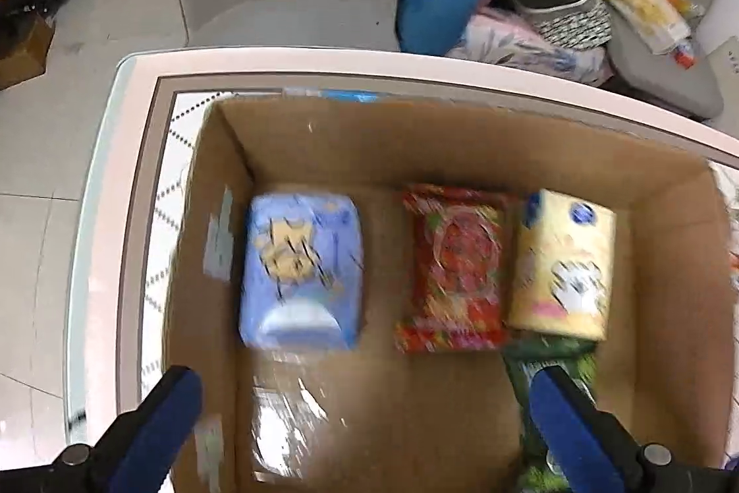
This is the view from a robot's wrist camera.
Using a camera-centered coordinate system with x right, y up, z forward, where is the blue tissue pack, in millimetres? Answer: (-36, -7, 241)
